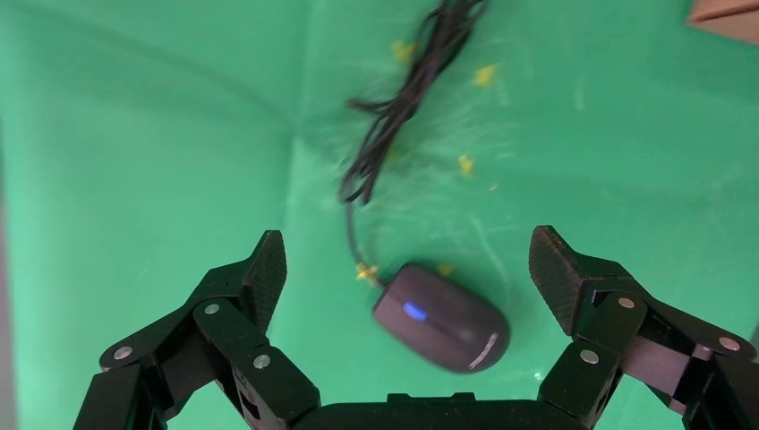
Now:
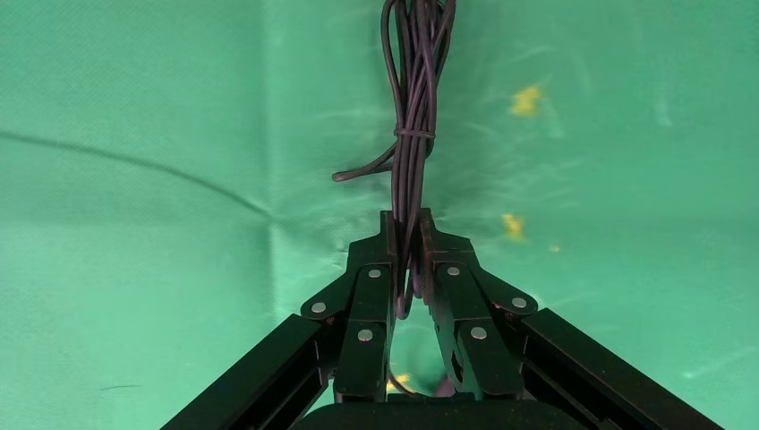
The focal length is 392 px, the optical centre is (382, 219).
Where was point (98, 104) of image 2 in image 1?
[191, 28]
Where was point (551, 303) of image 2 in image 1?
[487, 230]
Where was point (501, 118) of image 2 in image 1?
[466, 85]
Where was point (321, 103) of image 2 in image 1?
[344, 53]
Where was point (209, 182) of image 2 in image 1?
[258, 96]
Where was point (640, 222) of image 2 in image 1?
[555, 177]
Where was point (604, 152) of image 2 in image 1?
[535, 122]
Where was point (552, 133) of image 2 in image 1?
[500, 102]
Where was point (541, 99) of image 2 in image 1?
[495, 76]
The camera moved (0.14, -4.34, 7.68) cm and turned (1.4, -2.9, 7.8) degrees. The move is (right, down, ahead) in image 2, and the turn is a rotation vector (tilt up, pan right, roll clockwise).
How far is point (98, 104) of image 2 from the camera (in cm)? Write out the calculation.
Match in image 1: (191, 28)
Lens distortion: small
Corrected for the turn = (191, 28) rotated by (-1.4, 2.9, -7.8) degrees = (194, 69)
Shift in x = 194 - 98 = 96 px
Pixels from centre = 194 - 382 = -188 px
Depth = (focal length × move right - pixels from centre × move ahead) / shift = (392 × 0.14 - (-188) × 7.68) / 96 = (54.88 - (-1443.84)) / 96 = 1498.72 / 96 = 15.6 cm
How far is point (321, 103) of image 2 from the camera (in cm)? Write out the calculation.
Match in image 1: (344, 53)
Lens distortion: small
Corrected for the turn = (344, 53) rotated by (-1.4, 2.9, -7.8) degrees = (343, 70)
Shift in y = 70 - 103 = -33 px
Pixels from centre = 70 - 219 = -149 px
Depth = (focal length × move down - pixels from centre × move ahead) / shift = (392 × (-4.34) - (-149) × 7.68) / (-33) = (-1701.28 - (-1144.32)) / (-33) = -556.96 / (-33) = 16.9 cm
